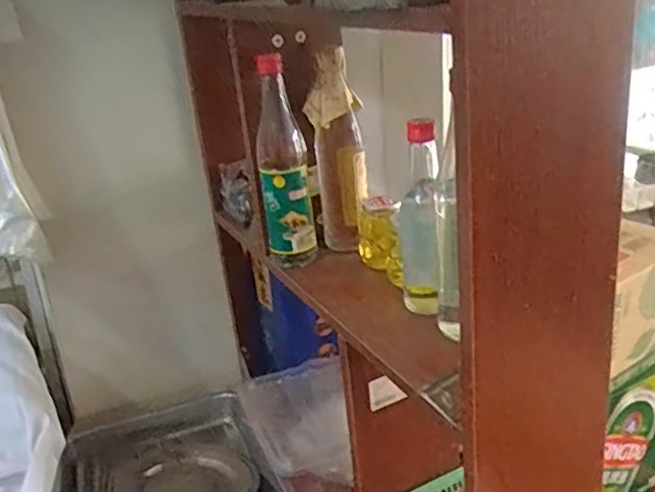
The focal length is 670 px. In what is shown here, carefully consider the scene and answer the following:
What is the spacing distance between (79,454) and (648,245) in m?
0.975

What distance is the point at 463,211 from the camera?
481 millimetres

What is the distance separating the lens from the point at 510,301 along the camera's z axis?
0.524m

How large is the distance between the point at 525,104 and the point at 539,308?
169 millimetres

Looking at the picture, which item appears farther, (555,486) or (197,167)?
(197,167)

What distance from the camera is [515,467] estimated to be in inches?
22.74

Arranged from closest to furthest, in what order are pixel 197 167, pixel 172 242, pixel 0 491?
pixel 0 491, pixel 197 167, pixel 172 242

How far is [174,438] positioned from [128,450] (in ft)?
0.242

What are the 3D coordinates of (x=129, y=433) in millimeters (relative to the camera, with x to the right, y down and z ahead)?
(-315, 298, 1072)

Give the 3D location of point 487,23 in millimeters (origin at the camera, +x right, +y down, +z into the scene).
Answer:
(100, -139, 421)

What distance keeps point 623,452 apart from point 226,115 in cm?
88.2

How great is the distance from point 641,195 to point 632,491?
905 millimetres

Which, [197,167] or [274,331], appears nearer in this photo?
[197,167]

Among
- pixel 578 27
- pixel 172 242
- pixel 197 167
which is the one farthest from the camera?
pixel 172 242

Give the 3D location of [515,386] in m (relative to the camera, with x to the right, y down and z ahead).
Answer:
(0.156, 0.117, 0.560)

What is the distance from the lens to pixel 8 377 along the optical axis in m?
0.885

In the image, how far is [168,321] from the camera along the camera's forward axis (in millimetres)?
1244

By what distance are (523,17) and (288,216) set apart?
46.1 cm

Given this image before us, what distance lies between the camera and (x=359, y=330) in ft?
2.504

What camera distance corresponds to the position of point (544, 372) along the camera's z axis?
56.2 centimetres

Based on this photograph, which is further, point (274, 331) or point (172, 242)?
point (274, 331)

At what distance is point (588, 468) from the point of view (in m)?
0.607

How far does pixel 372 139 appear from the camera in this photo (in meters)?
1.205
